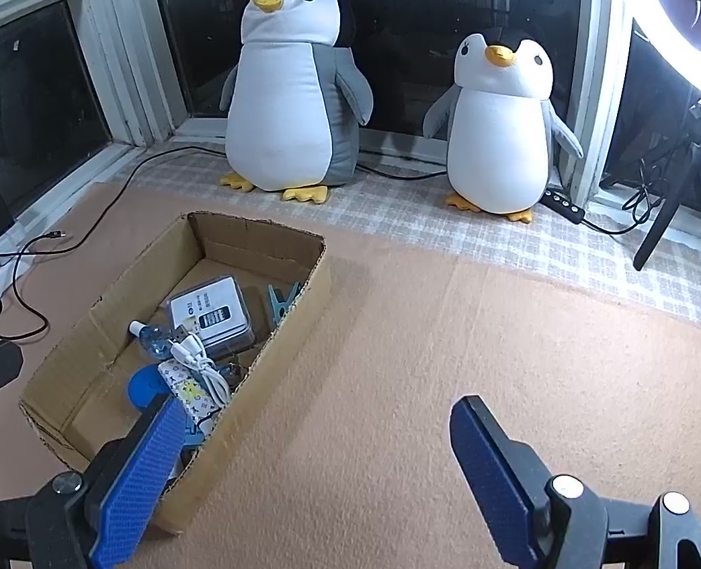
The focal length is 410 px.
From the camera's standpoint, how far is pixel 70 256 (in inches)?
18.52

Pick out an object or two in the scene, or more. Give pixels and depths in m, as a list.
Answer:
- open cardboard box (308, 287): 0.320 m

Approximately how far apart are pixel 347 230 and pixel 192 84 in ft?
1.489

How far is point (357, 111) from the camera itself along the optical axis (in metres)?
0.459

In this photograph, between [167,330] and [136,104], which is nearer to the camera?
[167,330]

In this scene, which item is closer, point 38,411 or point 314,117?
point 38,411

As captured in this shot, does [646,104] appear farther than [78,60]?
No

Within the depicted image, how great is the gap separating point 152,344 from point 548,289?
38.1 cm

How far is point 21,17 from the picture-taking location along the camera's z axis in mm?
393

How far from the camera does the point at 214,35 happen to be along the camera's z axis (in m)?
0.562

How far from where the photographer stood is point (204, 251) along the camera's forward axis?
432 mm

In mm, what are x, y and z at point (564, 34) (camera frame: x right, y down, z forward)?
(262, -295, 380)

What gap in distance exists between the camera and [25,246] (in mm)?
437

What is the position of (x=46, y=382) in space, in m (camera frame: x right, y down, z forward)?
(-0.254, 0.083, 0.274)

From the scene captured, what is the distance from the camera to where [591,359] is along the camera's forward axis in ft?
1.058

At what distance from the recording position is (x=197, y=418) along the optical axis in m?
0.277

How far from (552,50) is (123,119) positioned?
0.702m

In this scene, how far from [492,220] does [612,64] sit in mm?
241
